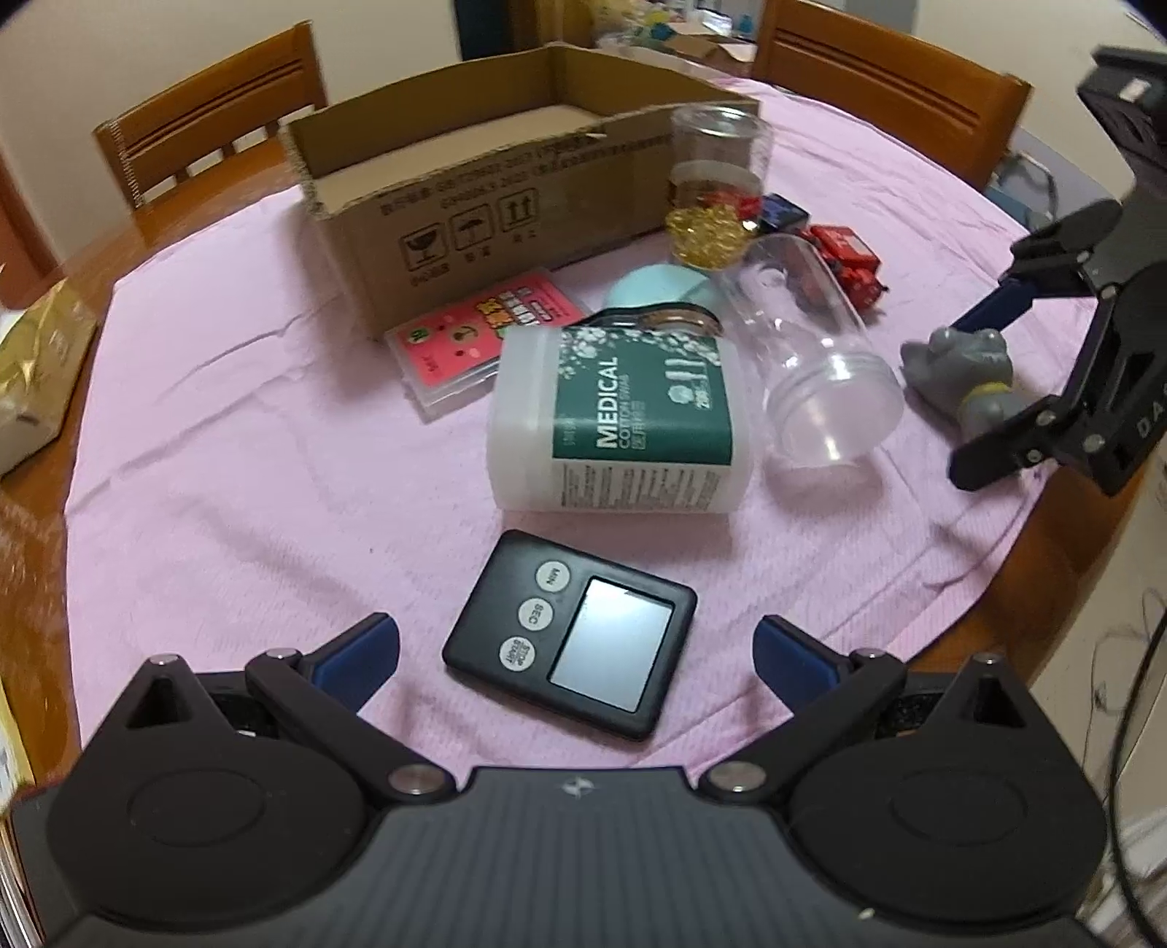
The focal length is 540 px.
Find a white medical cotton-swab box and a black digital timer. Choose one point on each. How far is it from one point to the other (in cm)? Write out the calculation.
White medical cotton-swab box: at (621, 420), depth ~ 16.0 cm
Black digital timer: at (573, 635), depth ~ 16.0 cm
Offset in the image plane ~ 6.6 cm
Depth offset = 16.0 - 16.0 = 0.0 cm
Total distance = sqrt(offset in the image plane**2 + depth offset**2) = sqrt(6.6**2 + 0.0**2) = 6.6 cm
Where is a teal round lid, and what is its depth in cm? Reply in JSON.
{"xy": [657, 289], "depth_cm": 22.5}
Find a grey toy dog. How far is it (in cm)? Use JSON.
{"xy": [963, 373], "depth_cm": 18.7}
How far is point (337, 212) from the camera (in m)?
0.18
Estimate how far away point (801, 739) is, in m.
0.07
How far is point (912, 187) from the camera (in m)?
0.33
